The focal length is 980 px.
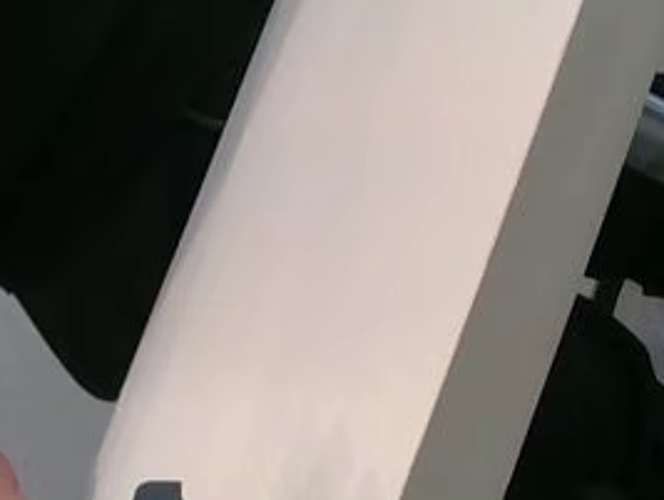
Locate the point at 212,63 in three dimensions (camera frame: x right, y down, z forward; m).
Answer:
(-0.067, -0.104, 0.547)

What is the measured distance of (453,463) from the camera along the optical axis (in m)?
0.15

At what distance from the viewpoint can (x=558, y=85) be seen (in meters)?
0.15

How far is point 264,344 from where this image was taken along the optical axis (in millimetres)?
257

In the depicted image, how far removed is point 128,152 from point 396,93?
340 millimetres

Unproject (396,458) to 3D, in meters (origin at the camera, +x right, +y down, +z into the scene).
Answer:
(0.010, 0.033, 0.156)

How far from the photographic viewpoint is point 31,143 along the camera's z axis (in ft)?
1.69

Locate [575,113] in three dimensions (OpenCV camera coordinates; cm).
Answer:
(3.9, -2.2, 15.6)

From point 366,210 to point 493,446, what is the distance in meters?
0.08

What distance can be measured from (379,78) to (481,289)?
0.360 feet

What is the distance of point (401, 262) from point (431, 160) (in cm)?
2.2

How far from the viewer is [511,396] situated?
0.15 metres

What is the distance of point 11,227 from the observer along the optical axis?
552 mm

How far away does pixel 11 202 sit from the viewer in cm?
54.0

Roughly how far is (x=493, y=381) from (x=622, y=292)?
4.577 ft

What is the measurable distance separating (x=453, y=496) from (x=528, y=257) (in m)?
0.04

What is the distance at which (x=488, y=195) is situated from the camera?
161mm

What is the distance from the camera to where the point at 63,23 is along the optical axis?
502 millimetres
